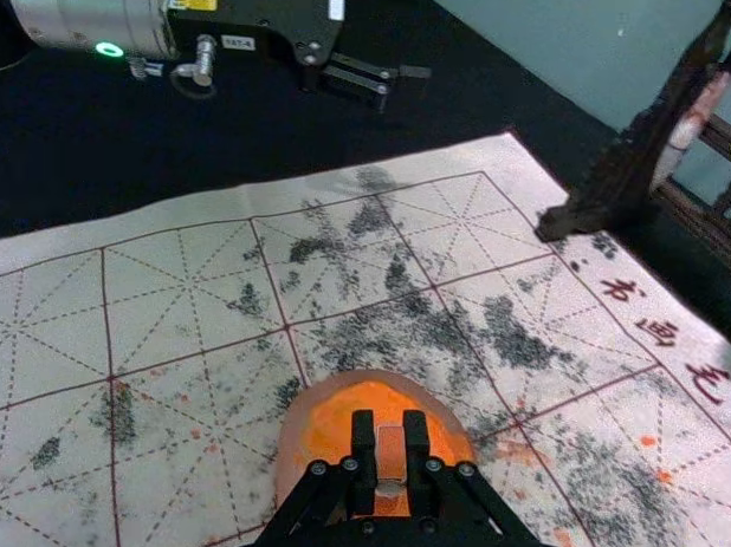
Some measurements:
Query: How far into the scene is the small block @ (389,450), counting from the camera? I need it in centimeters. A rough figure will do.
Result: 14 cm
Query: Between the surface at (79,108) and the orange dish @ (325,428), which is at greater depth?
Result: the surface at (79,108)
Query: Camera-to-surface at (284,407) range? I need it in centimeters. A rough figure will do.
Result: 25 cm
